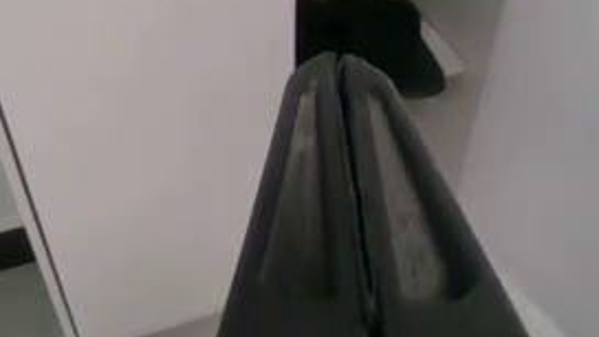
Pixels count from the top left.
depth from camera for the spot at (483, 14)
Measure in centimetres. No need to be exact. It's roughly 74cm from the lens.
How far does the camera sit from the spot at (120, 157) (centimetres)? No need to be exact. Its depth is about 62cm.
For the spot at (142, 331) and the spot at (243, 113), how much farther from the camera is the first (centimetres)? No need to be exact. By about 14cm.
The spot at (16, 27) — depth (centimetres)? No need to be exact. About 51cm.
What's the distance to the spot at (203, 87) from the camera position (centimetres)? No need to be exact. Its depth is about 60cm.
